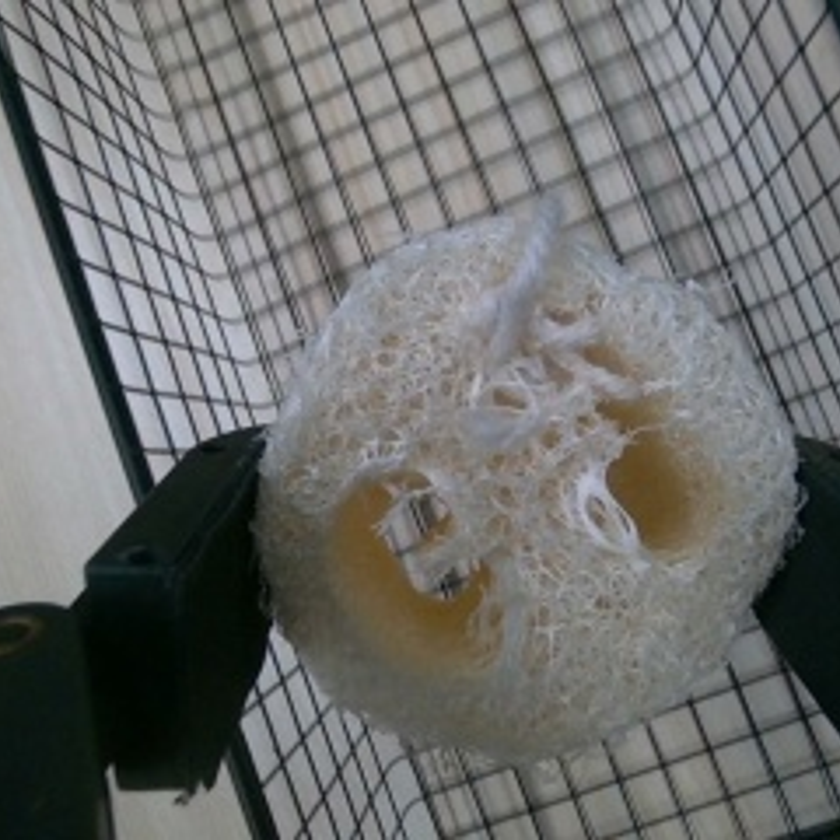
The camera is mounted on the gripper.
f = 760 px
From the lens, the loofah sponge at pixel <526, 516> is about 72mm away.
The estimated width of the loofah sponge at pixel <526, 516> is 50mm.
